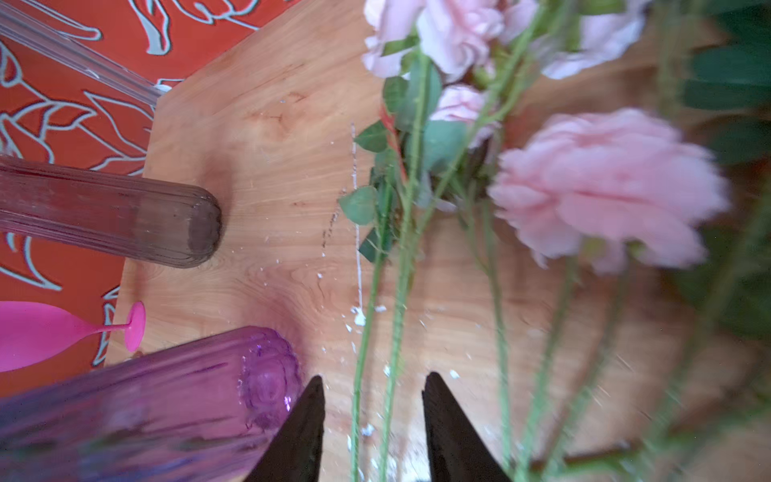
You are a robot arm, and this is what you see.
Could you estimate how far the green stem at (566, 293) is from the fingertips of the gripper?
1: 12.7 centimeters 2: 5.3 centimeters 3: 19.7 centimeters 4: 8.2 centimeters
1
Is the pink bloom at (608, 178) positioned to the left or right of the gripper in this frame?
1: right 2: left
1
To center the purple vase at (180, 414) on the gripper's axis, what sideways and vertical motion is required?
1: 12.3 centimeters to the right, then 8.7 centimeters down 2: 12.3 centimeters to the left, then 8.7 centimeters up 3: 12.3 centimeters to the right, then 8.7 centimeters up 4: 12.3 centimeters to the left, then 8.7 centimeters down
4
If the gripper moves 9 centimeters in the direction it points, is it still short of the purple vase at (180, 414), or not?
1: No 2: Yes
1
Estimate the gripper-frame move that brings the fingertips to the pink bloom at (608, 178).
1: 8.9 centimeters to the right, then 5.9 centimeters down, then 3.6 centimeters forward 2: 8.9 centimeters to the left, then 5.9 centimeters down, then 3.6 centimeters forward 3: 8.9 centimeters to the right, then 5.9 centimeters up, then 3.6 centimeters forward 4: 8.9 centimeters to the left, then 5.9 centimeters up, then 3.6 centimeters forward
3
